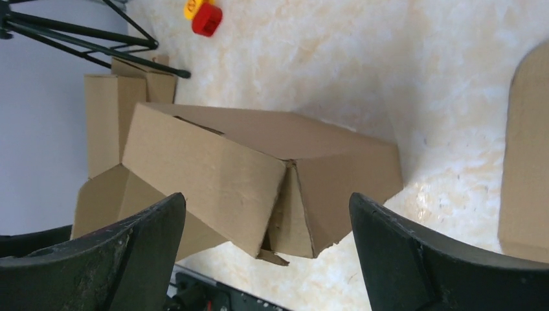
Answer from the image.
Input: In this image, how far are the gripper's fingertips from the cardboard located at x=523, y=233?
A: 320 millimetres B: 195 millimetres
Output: A
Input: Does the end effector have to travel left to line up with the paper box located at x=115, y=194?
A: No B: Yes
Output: B
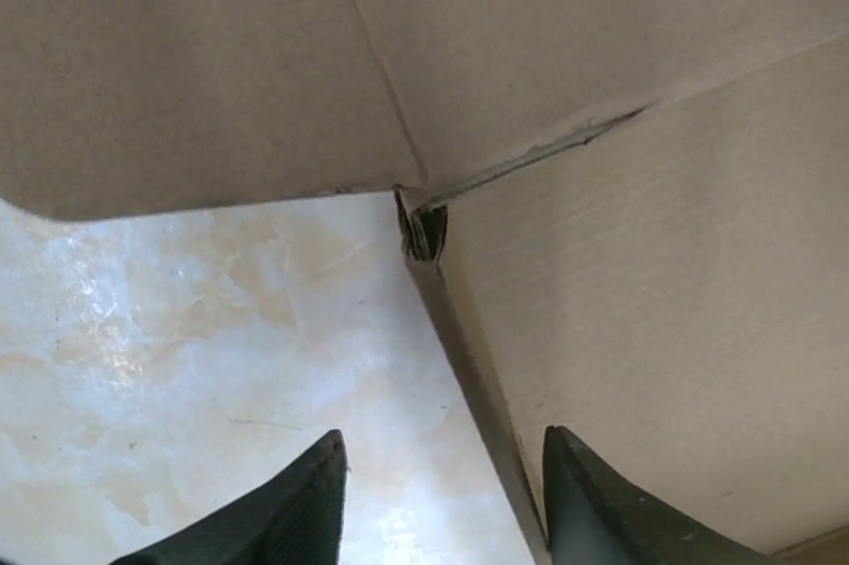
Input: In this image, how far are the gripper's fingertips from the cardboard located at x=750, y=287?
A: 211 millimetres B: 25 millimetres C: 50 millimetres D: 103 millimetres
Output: D
